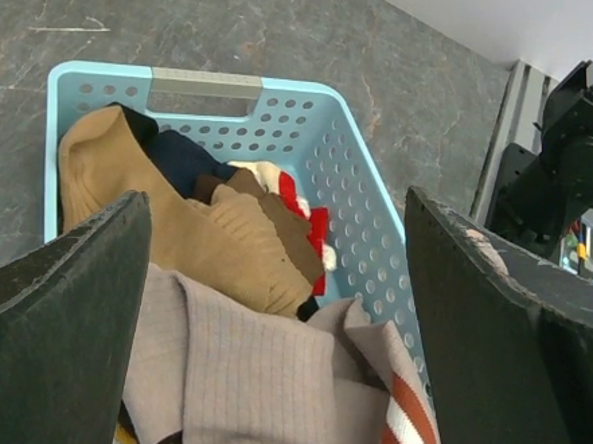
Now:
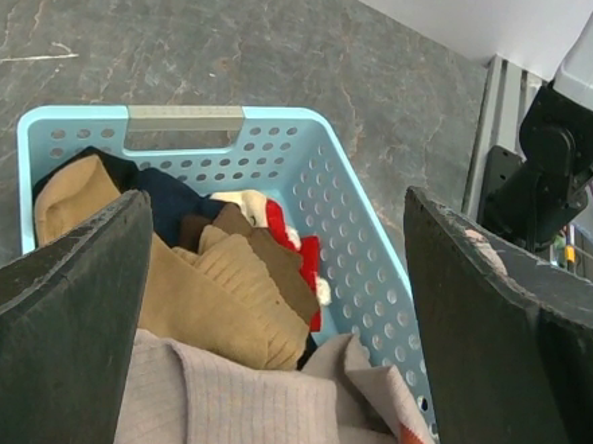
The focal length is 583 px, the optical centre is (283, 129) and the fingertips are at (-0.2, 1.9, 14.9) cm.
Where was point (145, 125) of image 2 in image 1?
[168, 87]
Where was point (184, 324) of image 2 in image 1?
[191, 263]
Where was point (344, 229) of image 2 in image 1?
[353, 199]
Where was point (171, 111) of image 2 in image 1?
[192, 75]
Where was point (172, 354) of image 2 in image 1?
[177, 286]
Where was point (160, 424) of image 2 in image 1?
[163, 352]
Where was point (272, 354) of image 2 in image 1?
[273, 299]
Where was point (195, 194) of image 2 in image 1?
[212, 158]
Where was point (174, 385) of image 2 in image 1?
[177, 316]
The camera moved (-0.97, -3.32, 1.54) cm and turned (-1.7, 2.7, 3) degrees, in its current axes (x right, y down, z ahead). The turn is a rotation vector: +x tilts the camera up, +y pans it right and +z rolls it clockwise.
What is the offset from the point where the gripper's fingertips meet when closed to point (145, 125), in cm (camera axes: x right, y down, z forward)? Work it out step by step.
Match in image 1: (168, 87)
Lens distortion: small
With the camera's turn undone = (168, 87) rotated by (1.7, -2.7, -3) degrees = (136, 76)
Disparity in y = 76 - 125 = -49 px
Pixels from centre = 76 - 129 = -53 px
Depth = (focal length * move down - pixels from centre * move ahead) / disparity = (583 * (-3.32) - (-53) * 1.54) / (-49) = (-1935.56 - (-81.62)) / (-49) = -1853.94 / (-49) = 37.8 cm
Right of the camera = (x - centre x) * depth / focal length = (145 - 283) * 37.8 / 583 = -8.9 cm
Down from the camera = (y - centre y) * depth / focal length = (125 - 129) * 37.8 / 583 = -0.3 cm
Offset = (right, down, depth) - fingertips = (-8.9, -0.3, 37.8) - (-0.2, 1.9, 14.9) = (-8.7, -2.2, 22.9) cm
Between the fingers? no
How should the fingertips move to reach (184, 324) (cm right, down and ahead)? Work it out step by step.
Match in image 1: (191, 263)
Lens distortion: small
With the camera's turn undone = (191, 263) rotated by (1.7, -2.7, -3) degrees = (170, 251)
Disparity in y = 251 - 324 = -73 px
Pixels from centre = 251 - 129 = 122 px
Depth = (focal length * move down - pixels from centre * move ahead) / disparity = (583 * (-3.32) - 122 * 1.54) / (-73) = (-1935.56 - 187.88) / (-73) = -2123.44 / (-73) = 29.1 cm
Right of the camera = (x - centre x) * depth / focal length = (184 - 283) * 29.1 / 583 = -4.9 cm
Down from the camera = (y - centre y) * depth / focal length = (324 - 129) * 29.1 / 583 = 9.7 cm
Offset = (right, down, depth) - fingertips = (-4.9, 9.7, 29.1) - (-0.2, 1.9, 14.9) = (-4.7, 7.8, 14.2) cm
Between the fingers? no
